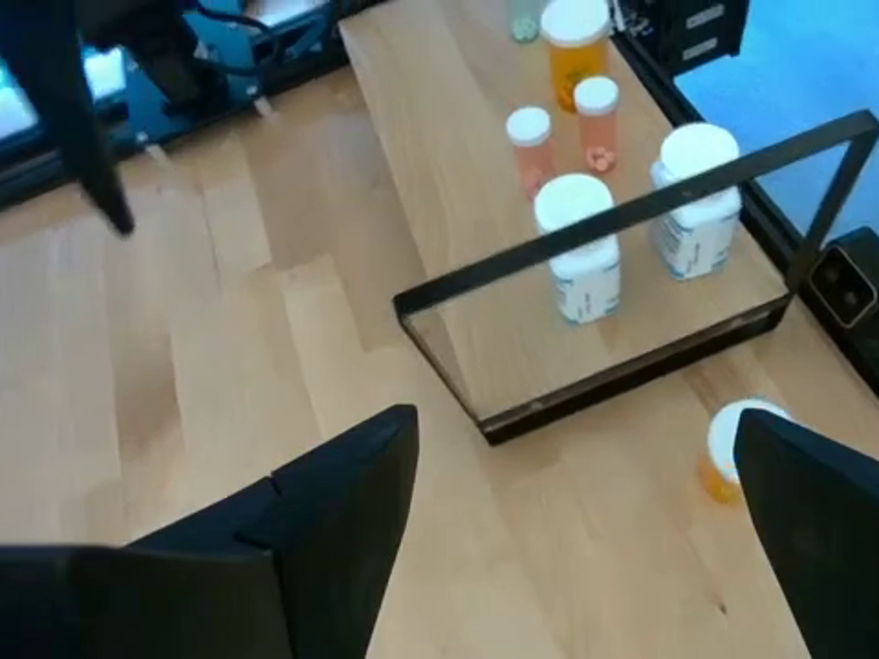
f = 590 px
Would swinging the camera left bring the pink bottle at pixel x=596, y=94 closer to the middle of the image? no
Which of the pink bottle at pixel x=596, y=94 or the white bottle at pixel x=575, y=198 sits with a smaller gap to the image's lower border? the white bottle
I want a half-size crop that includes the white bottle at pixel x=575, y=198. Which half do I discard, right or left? left
